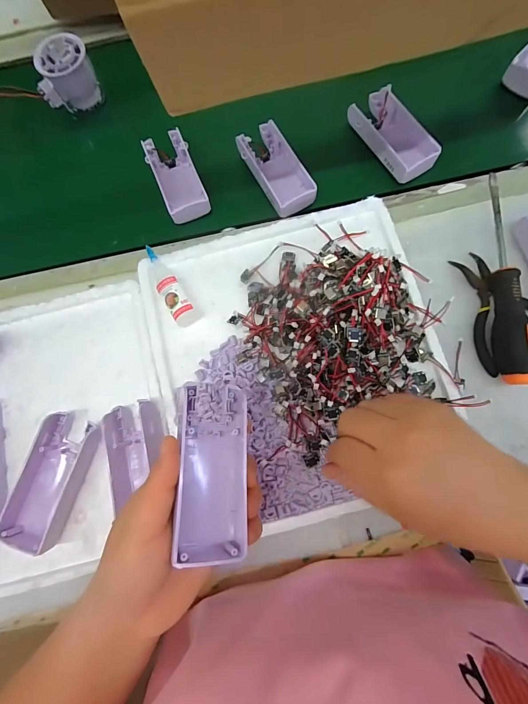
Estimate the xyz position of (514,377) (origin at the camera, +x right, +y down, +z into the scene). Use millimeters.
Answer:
(222, 23, 303)

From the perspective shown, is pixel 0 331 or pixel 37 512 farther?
pixel 0 331

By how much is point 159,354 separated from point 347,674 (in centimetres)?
26.1

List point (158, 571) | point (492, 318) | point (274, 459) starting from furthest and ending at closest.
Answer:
point (492, 318) > point (274, 459) > point (158, 571)

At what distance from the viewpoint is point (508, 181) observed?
0.354 meters

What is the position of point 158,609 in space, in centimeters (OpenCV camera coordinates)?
(-6.4, 15.7, 20.8)

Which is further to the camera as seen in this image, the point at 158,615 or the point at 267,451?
the point at 267,451

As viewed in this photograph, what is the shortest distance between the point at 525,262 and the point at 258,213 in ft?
0.911

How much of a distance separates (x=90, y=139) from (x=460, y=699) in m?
0.642

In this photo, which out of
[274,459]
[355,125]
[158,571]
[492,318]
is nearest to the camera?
[158,571]

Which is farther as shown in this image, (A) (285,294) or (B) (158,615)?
(A) (285,294)

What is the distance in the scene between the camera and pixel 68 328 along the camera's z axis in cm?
34.0

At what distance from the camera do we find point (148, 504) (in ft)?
0.645

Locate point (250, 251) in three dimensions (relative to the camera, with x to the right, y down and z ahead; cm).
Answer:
(-1.3, -10.1, 34.1)

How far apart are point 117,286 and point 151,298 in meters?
0.040

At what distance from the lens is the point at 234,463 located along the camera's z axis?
22.0 cm

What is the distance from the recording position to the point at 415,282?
0.319 m

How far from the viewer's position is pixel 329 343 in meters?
0.281

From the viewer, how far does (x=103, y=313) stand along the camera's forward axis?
13.45 inches

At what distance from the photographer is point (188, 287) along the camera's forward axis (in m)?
0.337

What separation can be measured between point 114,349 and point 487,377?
354mm

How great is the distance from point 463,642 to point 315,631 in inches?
3.31

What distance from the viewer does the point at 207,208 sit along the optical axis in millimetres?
372
